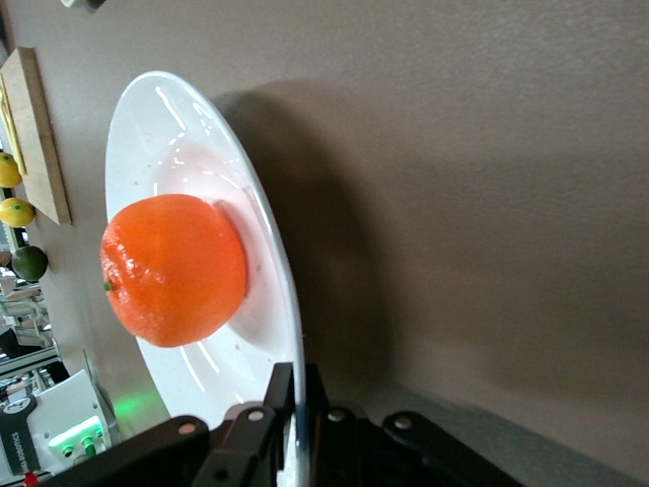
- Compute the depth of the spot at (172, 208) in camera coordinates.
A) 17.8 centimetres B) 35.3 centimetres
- A
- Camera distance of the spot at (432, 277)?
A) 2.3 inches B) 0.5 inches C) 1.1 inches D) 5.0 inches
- D
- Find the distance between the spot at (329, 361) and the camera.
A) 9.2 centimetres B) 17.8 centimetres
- B
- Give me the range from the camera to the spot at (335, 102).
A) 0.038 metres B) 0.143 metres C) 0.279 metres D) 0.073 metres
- B
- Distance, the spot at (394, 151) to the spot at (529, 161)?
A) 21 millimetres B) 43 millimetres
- B
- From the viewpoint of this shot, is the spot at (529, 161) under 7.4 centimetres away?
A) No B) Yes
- A
